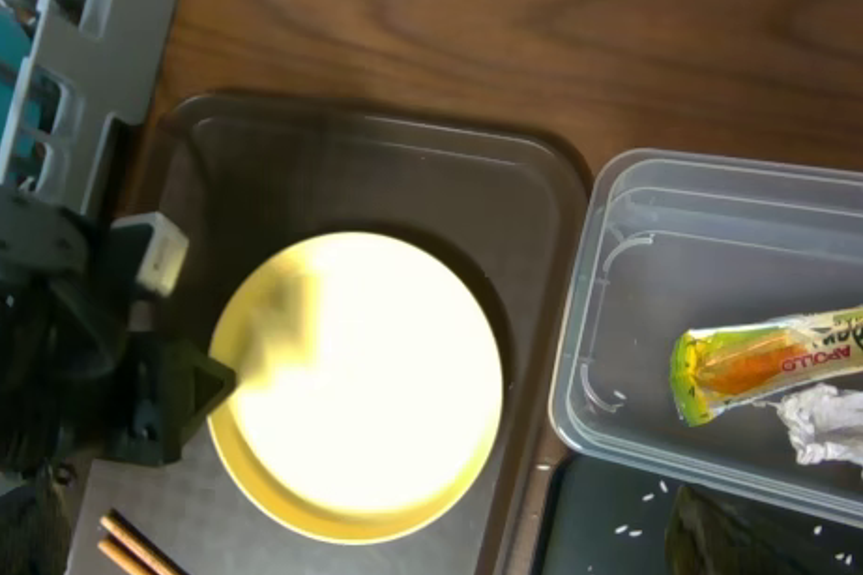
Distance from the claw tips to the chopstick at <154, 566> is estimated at 37.0 centimetres.
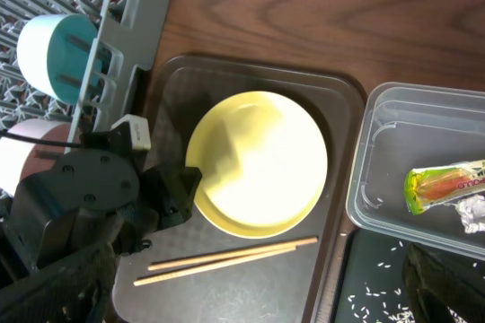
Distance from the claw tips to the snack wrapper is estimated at 28.6 centimetres.
